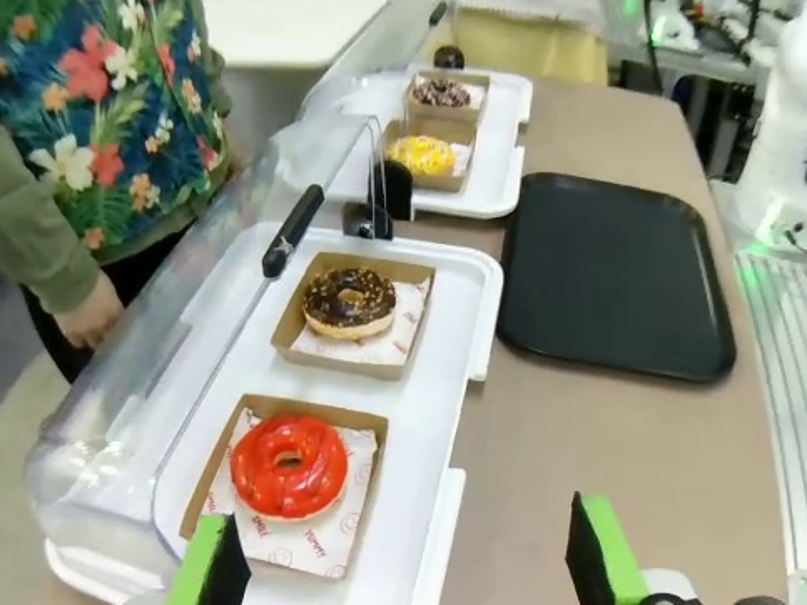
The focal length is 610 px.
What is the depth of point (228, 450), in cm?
49.2
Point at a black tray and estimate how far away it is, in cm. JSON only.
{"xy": [610, 273], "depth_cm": 65.5}
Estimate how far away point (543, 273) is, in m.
0.658
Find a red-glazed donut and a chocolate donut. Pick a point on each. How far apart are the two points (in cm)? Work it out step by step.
Red-glazed donut: at (289, 462), depth: about 48.3 cm
Chocolate donut: at (350, 303), depth: about 59.0 cm
Gap across the image: about 14.2 cm
Depth gap = 59.0 - 48.3 = 10.7 cm
Straight-line distance = sqrt(gap across the image^2 + depth gap^2) = sqrt(14.2^2 + 10.7^2) = 17.8 cm
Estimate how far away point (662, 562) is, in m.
0.416
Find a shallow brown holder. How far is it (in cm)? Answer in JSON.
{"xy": [401, 273], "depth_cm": 63.8}
